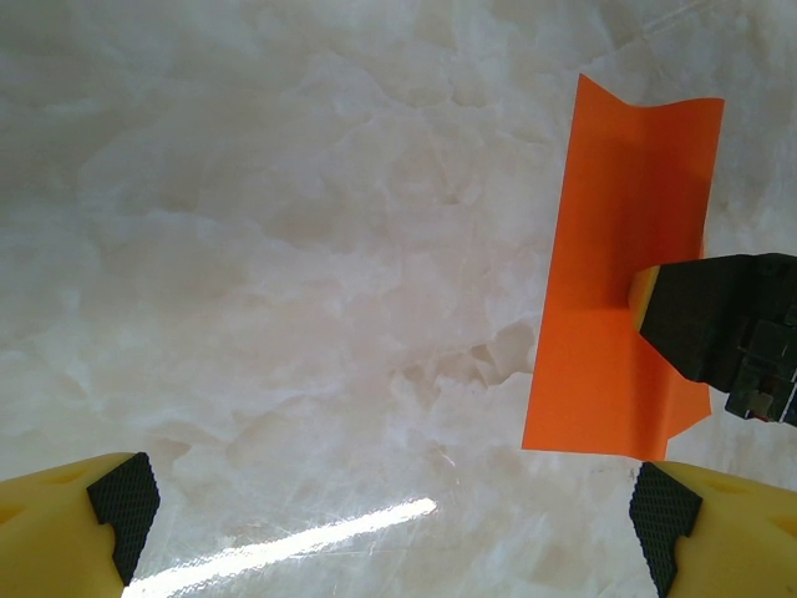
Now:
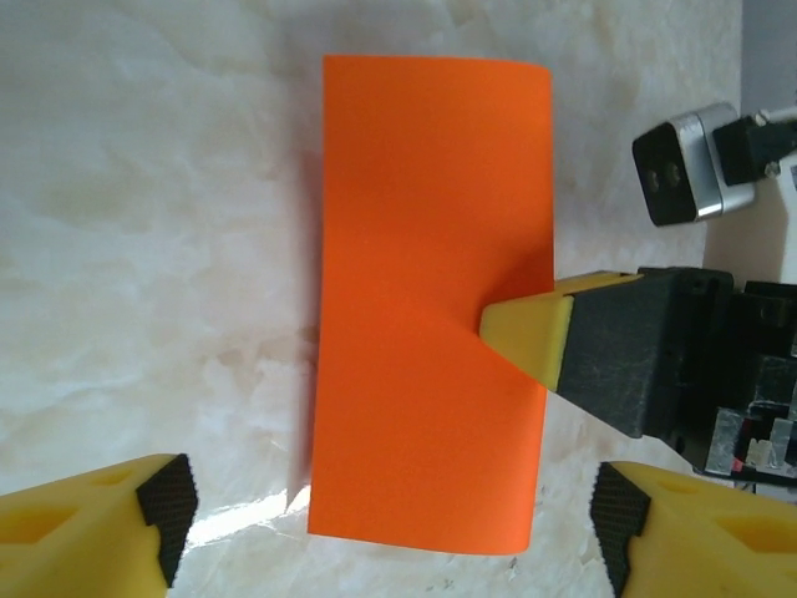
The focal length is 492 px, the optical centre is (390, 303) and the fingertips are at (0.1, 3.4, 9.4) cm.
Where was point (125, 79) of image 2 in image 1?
[338, 114]
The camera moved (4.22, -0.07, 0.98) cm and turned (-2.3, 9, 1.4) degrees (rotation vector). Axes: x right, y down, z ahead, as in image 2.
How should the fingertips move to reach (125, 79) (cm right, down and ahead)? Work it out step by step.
In image 1: (338, 114)
Lens distortion: small
Corrected for the turn = (338, 114) rotated by (2.3, -9, -1.4) degrees = (251, 87)
Disparity in x = 251 − 125 = 126 px
Pixels from centre = 251 − 390 = -139 px
Depth = (focal length × move right − pixels from centre × move ahead) / disparity = (492 × 4.22 − (-139) × 0.98) / 126 = (2076.24 − (-136.22)) / 126 = 2212.46 / 126 = 17.6 cm
Right of the camera = (x − centre x) × depth / focal length = (125 − 390) × 17.6 / 492 = -9.5 cm
Down from the camera = (y − centre y) × depth / focal length = (79 − 303) × 17.6 / 492 = -8.0 cm
Offset = (right, down, depth) − fingertips = (-9.5, -8.0, 17.6) − (0.1, 3.4, 9.4) = (-9.6, -11.4, 8.2) cm
Between the fingers? no
